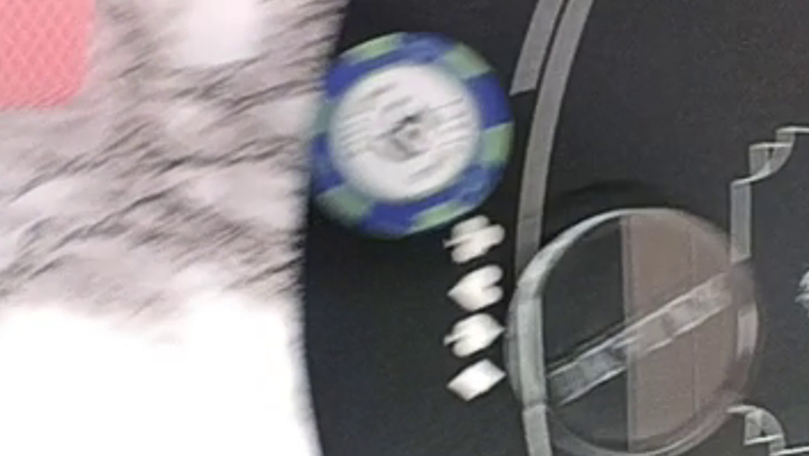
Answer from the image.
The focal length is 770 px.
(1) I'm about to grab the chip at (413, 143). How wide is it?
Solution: 1.6 in
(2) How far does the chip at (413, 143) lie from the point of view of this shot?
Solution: 6.1 in
